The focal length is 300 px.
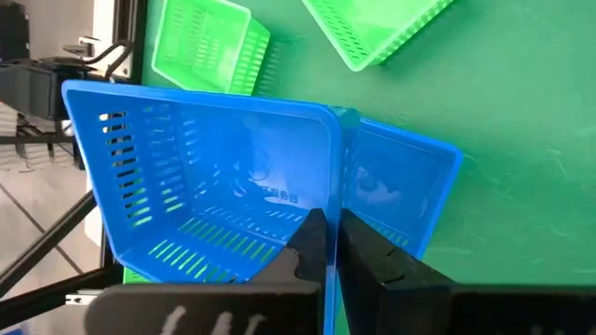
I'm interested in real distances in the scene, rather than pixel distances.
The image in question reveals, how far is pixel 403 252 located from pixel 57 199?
3418mm

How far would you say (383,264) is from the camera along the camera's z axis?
2.52 inches

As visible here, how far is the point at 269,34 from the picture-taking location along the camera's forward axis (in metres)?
0.359

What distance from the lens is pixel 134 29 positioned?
0.483 meters

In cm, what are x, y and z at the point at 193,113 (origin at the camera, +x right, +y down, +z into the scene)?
(-6.7, -3.5, 19.0)

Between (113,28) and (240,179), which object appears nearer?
(240,179)

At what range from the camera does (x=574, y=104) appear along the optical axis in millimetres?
221

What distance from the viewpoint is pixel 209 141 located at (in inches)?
7.61

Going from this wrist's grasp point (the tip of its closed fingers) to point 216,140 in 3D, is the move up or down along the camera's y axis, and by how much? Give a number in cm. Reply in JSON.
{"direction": "up", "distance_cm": 3.7}

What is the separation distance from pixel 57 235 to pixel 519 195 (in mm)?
627

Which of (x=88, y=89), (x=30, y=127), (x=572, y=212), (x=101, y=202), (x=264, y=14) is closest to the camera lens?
(x=88, y=89)

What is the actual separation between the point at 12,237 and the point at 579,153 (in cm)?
463.4

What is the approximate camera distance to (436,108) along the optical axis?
0.893 ft

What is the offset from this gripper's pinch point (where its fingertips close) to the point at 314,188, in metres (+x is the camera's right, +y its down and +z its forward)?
(-0.001, -0.007, 0.067)

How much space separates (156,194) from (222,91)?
249mm

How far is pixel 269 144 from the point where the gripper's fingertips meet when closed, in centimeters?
8.1

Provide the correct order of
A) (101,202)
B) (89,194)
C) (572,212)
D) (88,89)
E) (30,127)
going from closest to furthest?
(88,89), (101,202), (572,212), (89,194), (30,127)

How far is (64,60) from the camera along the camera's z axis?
0.466 metres

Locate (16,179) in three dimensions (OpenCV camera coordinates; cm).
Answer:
(-299.9, 11.0, 315.8)

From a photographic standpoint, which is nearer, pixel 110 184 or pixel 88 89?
pixel 88 89

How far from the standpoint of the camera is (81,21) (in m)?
2.125

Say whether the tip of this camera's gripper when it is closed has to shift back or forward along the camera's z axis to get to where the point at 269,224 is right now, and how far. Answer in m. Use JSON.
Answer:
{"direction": "forward", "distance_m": 0.085}

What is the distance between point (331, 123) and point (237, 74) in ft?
0.927

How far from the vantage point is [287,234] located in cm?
18.8

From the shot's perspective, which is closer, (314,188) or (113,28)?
(314,188)

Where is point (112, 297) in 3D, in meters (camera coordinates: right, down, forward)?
(-0.021, 0.015, 0.034)

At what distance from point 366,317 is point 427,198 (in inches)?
9.10
